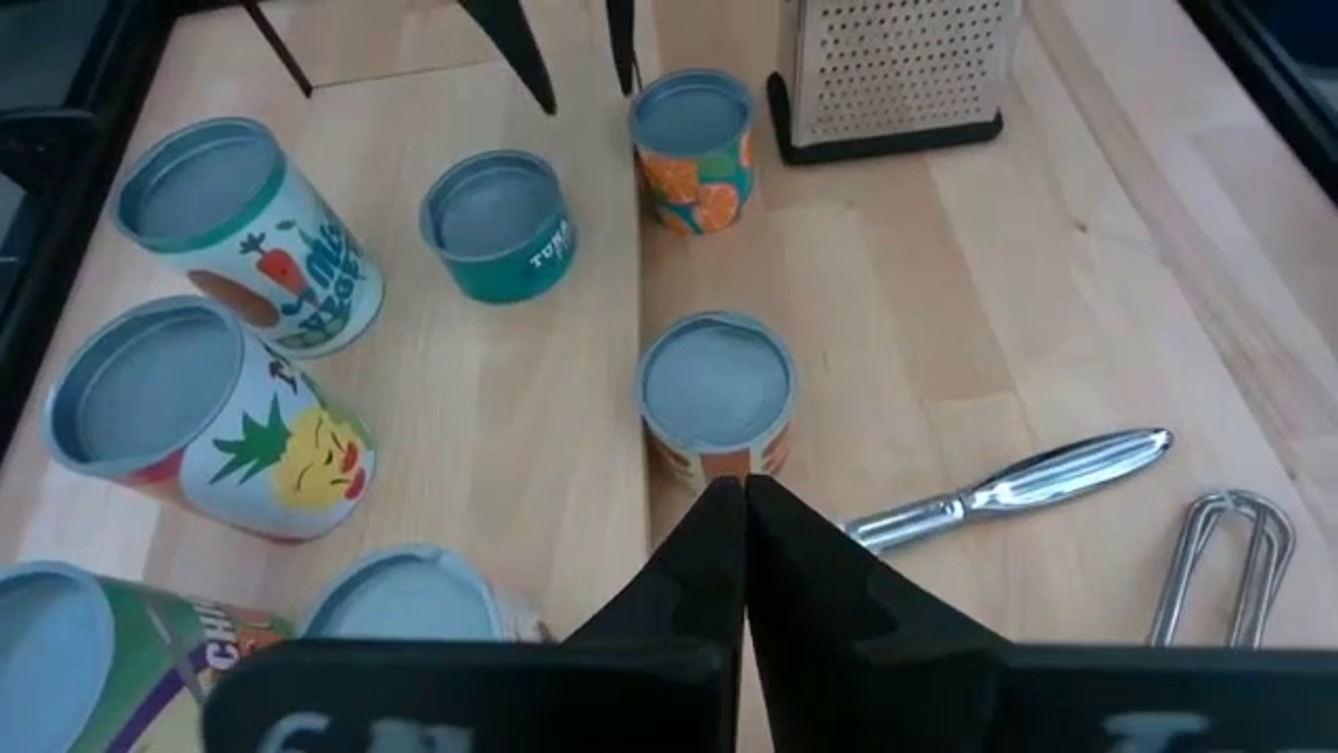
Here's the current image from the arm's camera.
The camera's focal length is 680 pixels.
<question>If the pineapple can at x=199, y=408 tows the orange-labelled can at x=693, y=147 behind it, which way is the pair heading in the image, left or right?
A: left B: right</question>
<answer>A</answer>
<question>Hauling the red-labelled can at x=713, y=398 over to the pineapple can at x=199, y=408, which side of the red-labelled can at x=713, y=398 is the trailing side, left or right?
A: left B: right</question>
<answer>B</answer>
